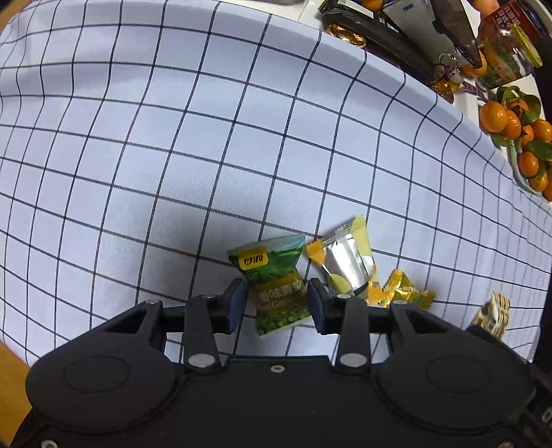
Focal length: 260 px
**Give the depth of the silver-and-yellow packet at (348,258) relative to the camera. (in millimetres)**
182mm

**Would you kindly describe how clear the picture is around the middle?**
The middle of the picture is fairly sharp and evenly lit.

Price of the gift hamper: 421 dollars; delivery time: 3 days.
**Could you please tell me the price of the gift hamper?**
421 dollars

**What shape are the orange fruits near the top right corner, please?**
Round

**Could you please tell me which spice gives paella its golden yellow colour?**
Saffron

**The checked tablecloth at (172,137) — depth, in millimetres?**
178mm

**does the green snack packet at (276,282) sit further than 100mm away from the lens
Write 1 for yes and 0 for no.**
1

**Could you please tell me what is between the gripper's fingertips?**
A small green packet with yellow lettering is between the fingertips.

